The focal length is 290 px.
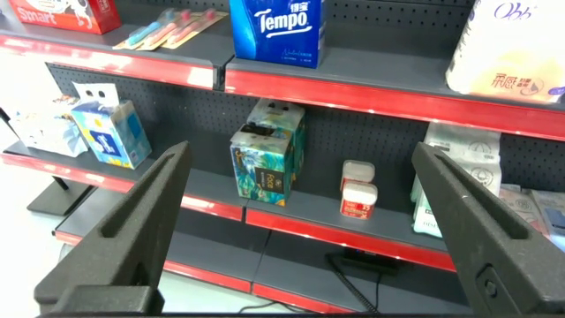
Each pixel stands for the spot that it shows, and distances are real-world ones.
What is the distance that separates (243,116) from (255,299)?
62.2 centimetres

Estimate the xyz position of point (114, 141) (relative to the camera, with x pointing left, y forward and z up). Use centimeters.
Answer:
(45.6, 77.4, 5.8)

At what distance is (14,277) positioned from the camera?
41.84 inches

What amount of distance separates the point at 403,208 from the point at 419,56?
15.67 inches

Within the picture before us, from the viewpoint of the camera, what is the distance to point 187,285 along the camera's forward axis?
3.286ft

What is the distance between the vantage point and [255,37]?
19.52 inches

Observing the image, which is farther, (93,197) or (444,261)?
(93,197)

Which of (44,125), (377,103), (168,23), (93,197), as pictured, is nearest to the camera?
(377,103)

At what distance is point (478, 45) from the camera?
1.306 ft

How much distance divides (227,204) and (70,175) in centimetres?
50.4

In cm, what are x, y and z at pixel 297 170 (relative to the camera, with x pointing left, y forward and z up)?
(-3.6, 80.5, -1.9)

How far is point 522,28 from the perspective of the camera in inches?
14.44

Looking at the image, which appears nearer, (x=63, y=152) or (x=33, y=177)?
(x=63, y=152)

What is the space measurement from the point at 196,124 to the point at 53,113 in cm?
41.5

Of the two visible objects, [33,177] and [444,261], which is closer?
[444,261]

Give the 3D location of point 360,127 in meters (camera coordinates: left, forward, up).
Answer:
(-0.218, 0.825, 0.101)

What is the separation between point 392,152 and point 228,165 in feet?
1.590

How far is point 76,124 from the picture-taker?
2.785ft

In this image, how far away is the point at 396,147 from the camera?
0.834 m

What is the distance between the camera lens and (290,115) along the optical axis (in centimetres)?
74.5

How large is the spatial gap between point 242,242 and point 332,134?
0.508 meters

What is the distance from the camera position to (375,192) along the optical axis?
70.3cm

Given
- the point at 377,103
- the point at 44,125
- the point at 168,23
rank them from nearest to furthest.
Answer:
the point at 377,103, the point at 168,23, the point at 44,125
